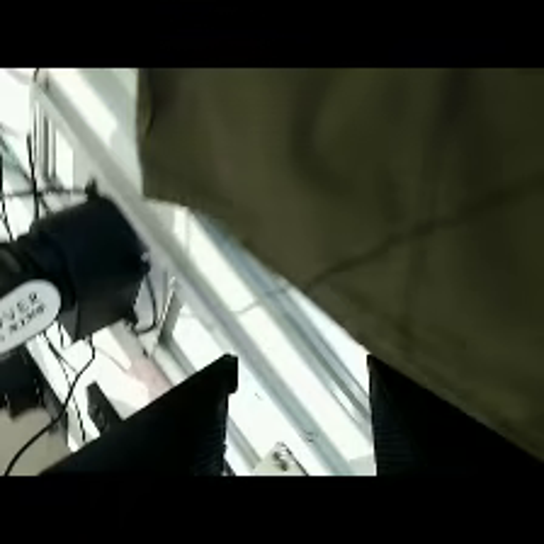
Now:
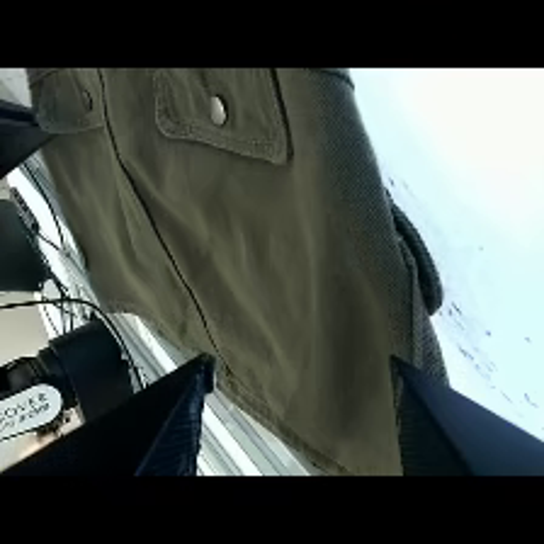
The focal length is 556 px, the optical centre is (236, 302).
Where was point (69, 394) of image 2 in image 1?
[68, 294]
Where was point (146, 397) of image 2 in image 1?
on the gripper
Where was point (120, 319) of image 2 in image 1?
[152, 210]
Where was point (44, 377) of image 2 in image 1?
[38, 271]
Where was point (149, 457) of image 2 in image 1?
on the gripper
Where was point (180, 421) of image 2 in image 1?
on the gripper
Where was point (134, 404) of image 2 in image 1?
on the gripper
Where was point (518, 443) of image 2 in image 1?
on the gripper
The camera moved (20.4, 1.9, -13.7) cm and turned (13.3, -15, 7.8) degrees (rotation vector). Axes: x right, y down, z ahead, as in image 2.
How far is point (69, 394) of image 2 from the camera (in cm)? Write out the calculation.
In image 1: (68, 294)
Lens distortion: small
Without the rotation = (68, 294) rotated by (-13.3, 15, -7.8) degrees = (225, 436)
Shift in x = 225 - 69 = 156 px
Pixels from centre = 225 - 236 = -11 px
Depth = (focal length * move right - pixels from centre * move ahead) / shift = (556 * 20.4 - (-11) * (-13.7)) / 156 = (11342.4 - 150.7) / 156 = 11191.7 / 156 = 71.7 cm
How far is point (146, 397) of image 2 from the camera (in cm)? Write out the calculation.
In image 1: it moves with the camera, so can't triangulate
Depth by eye: about 13.3 cm
